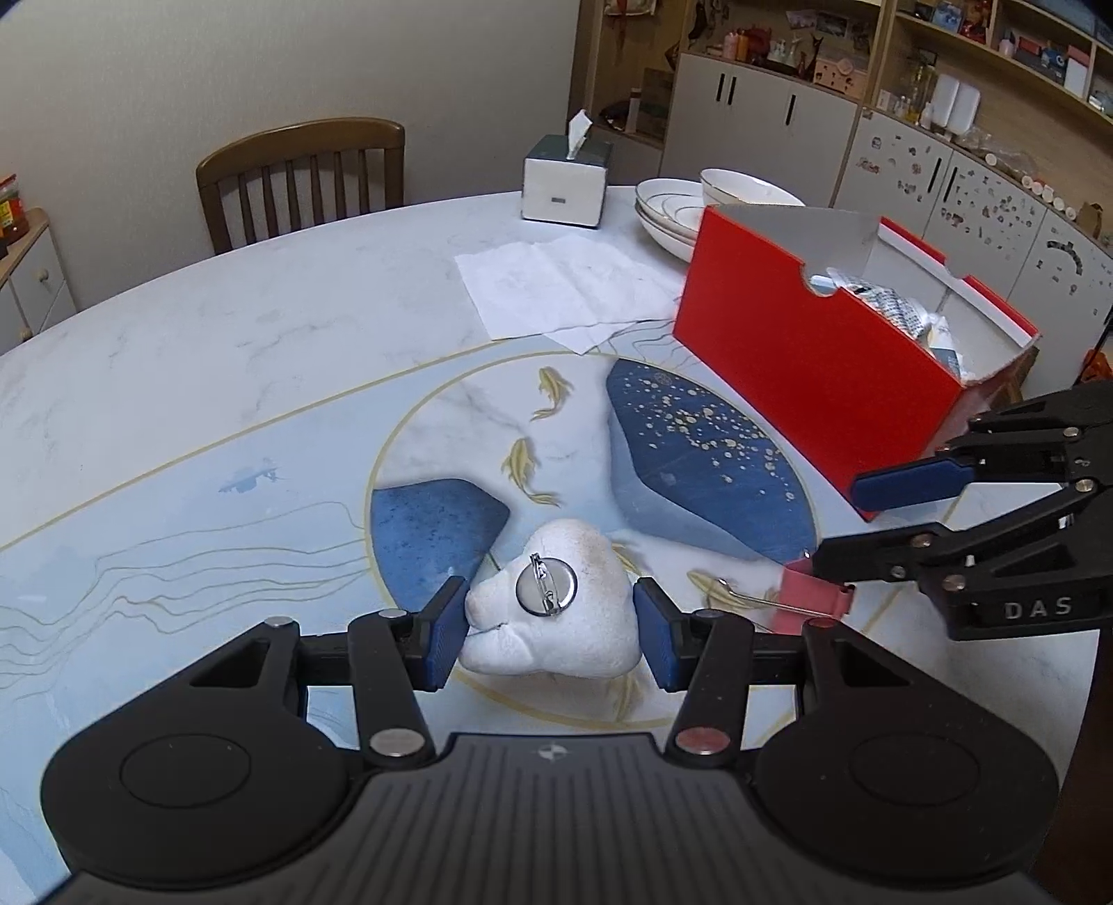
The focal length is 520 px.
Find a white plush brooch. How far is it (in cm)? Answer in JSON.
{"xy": [556, 603], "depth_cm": 14.3}
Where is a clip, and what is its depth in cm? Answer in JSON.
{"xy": [814, 596], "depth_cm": 18.2}
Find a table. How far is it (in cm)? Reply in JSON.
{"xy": [209, 390], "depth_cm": 30.1}
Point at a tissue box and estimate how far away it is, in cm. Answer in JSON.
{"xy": [566, 184], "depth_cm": 48.6}
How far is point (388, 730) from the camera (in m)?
0.061
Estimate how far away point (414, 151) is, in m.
1.030
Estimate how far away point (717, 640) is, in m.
0.093
